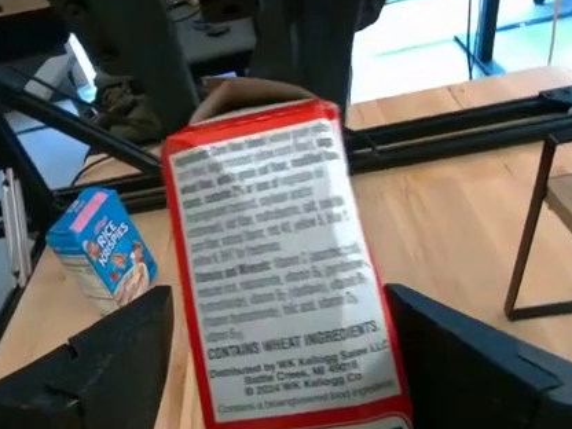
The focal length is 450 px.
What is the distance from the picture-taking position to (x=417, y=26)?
299.3 centimetres

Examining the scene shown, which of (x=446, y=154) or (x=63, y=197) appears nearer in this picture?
(x=446, y=154)

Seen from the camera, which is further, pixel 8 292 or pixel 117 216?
pixel 8 292

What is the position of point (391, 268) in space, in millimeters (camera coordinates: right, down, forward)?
(105, 55, 463)

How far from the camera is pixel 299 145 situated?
88 mm

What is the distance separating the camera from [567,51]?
2458 millimetres

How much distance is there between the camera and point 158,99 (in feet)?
0.36

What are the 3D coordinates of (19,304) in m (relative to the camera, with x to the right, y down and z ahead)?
(-0.323, 0.109, 0.507)

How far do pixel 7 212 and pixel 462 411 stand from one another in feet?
2.00

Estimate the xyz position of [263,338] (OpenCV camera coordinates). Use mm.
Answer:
(-4, 24, 84)

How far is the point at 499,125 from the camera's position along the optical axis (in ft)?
1.99

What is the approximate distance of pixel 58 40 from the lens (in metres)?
0.15

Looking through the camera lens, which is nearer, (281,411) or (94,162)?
(281,411)

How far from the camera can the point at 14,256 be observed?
0.54 metres

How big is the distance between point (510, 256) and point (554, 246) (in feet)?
0.14

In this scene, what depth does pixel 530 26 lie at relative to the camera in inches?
107.67

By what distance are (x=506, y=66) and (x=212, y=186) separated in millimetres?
2716

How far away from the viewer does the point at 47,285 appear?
0.53 m

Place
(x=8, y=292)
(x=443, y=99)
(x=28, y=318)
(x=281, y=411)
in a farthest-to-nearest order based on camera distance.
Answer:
(x=443, y=99)
(x=8, y=292)
(x=28, y=318)
(x=281, y=411)

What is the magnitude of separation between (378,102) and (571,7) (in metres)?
2.81

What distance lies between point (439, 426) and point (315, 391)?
23mm

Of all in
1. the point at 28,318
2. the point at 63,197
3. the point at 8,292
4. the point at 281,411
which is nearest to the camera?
the point at 281,411
